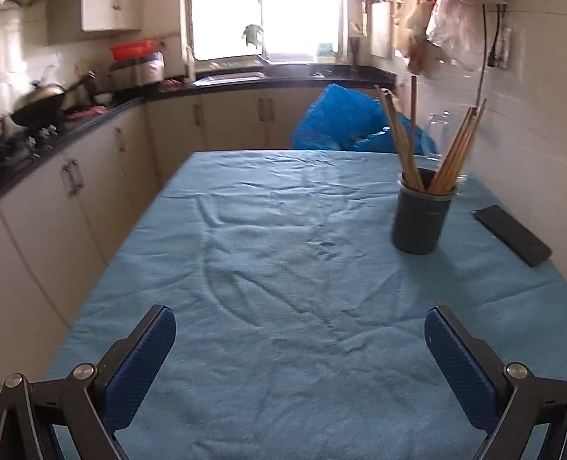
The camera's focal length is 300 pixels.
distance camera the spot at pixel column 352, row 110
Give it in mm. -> about 891 mm
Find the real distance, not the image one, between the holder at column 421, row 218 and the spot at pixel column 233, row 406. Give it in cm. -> about 30.9 cm
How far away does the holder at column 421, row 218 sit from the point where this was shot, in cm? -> about 35.2 cm
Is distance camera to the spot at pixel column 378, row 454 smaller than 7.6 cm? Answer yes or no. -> no
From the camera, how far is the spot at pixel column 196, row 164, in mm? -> about 660 mm
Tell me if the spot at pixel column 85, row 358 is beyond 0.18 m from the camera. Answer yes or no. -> yes
